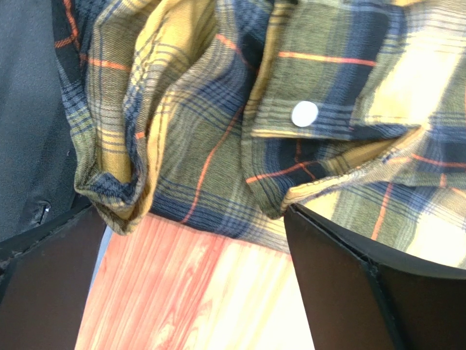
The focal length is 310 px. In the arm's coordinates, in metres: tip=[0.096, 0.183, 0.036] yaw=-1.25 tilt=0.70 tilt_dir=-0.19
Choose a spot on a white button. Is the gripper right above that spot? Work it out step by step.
White button: at (305, 113)
Spot straight below the gripper: (184, 201)
Gap right in the picture ≈ 0.056 m
Gap up in the picture ≈ 0.042 m
Picture right, in the arm's axes = (cos(yaw), sin(yaw)) = (cos(-1.25), sin(-1.25)) = (0.315, -0.949)
Picture up, in the arm's axes = (-sin(yaw), cos(yaw)) = (0.949, 0.315)
Move = gap right * picture right + gap up * picture up = 0.056 * (0.315, -0.949) + 0.042 * (0.949, 0.315) = (0.057, -0.040) m
Target = tip + move = (0.096, 0.183) + (0.057, -0.040) = (0.153, 0.143) m
Length of the move = sqrt(0.057^2 + (-0.040)^2) = 0.070 m
Lined up (within 0.02 m)? 0.070 >= 0.02, so no
